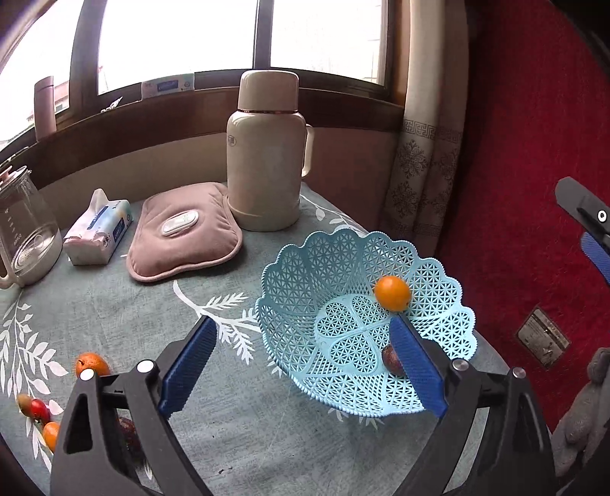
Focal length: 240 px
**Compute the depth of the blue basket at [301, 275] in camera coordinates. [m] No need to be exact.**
0.25 m

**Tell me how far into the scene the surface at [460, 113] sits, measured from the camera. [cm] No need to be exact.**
60 cm

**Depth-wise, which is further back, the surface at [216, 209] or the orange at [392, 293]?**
The surface at [216, 209]

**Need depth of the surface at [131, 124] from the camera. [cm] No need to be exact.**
35 cm

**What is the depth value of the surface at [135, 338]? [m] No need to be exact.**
0.19 m

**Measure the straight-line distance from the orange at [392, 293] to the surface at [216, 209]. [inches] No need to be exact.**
10 in

